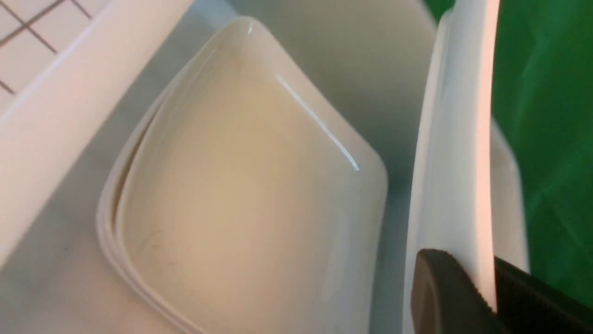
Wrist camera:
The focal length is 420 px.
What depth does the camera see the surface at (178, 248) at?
~0.259 m.
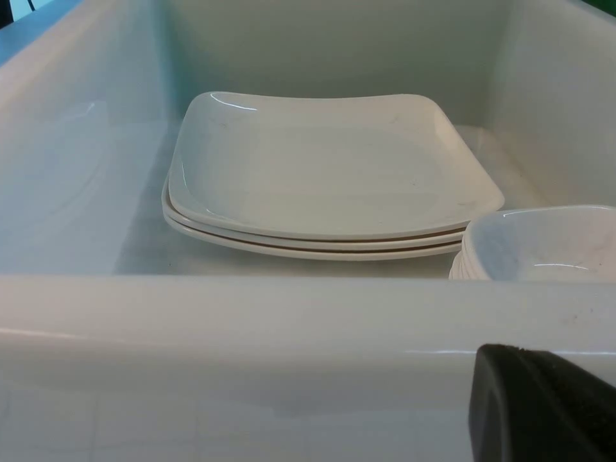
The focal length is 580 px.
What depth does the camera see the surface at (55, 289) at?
~0.126 m.
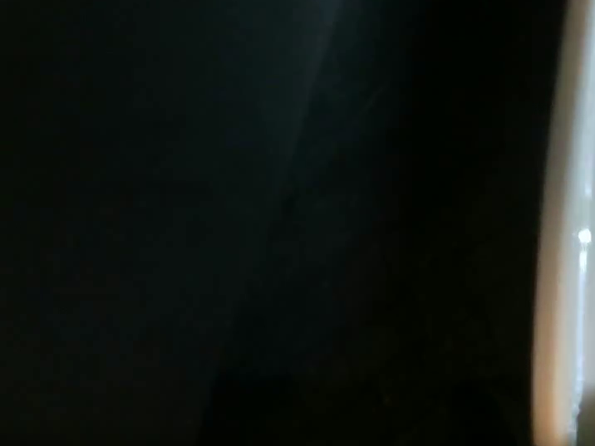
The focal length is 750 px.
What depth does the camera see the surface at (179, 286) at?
~0.079 m.
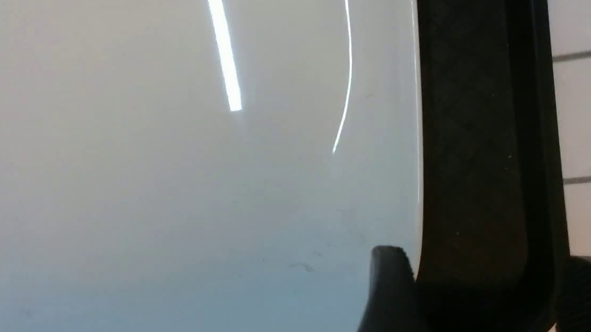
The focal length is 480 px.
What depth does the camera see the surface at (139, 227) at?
~0.193 m.
